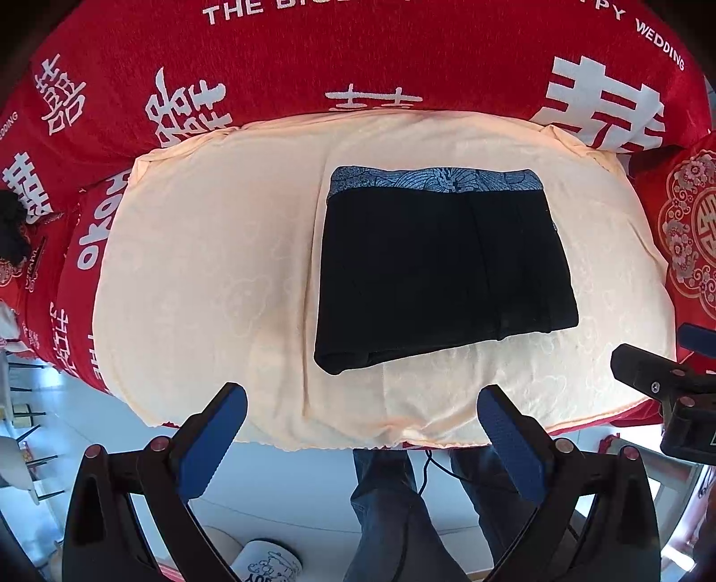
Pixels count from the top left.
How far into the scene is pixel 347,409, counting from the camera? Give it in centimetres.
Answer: ~33.5 centimeters
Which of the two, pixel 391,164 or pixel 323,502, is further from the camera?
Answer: pixel 323,502
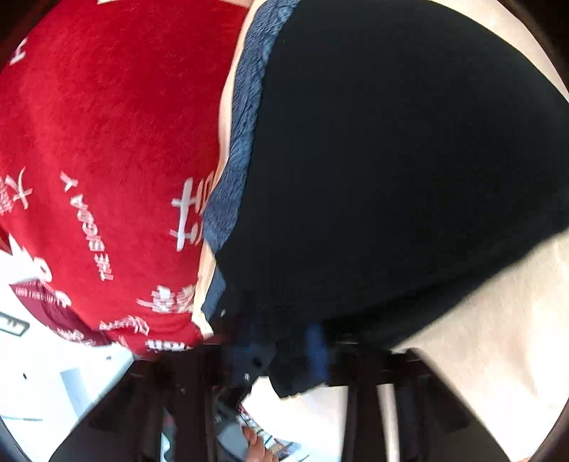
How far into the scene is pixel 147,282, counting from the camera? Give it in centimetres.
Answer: ~42.4 centimeters
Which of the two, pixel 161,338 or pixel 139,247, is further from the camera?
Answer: pixel 161,338
